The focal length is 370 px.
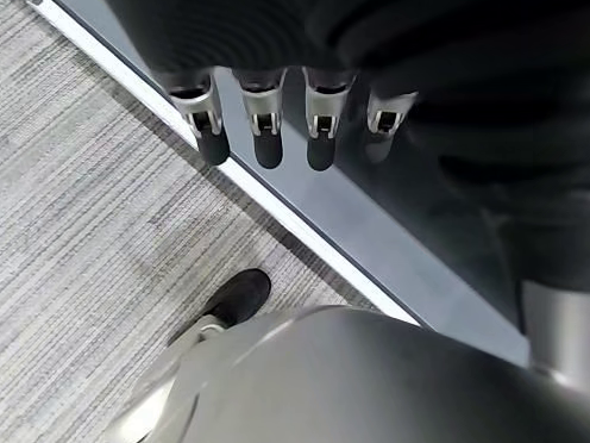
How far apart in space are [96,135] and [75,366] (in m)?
0.354

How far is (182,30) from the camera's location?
0.274 feet

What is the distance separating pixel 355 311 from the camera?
0.477 ft

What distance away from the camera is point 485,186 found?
6.6cm

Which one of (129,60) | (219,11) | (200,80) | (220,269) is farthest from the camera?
(220,269)

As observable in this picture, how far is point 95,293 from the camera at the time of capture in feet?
1.905

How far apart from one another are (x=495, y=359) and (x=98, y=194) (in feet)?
2.089

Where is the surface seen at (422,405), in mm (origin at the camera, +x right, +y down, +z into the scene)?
(26, 38, 76)

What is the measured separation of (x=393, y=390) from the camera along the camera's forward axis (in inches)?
3.87

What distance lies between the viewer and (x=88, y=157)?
1.981 feet

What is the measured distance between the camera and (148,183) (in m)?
0.612

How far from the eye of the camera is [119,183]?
0.606 m

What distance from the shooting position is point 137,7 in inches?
3.14

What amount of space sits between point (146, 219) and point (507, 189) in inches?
23.88

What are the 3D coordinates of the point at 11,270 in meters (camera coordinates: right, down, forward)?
(-0.417, 0.073, 0.568)

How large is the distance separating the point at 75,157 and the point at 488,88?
2.173 ft

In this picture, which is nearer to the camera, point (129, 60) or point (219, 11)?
point (219, 11)

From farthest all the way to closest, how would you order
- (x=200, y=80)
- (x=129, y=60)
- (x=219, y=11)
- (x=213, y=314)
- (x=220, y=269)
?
(x=220, y=269) > (x=213, y=314) > (x=129, y=60) > (x=200, y=80) > (x=219, y=11)

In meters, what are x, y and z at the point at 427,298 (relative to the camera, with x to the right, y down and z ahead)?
(0.182, 0.106, 0.501)

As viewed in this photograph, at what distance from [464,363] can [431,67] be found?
0.183 ft

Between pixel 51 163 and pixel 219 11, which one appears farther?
pixel 51 163

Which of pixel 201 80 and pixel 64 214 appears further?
pixel 64 214

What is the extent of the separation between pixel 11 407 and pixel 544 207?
711 mm
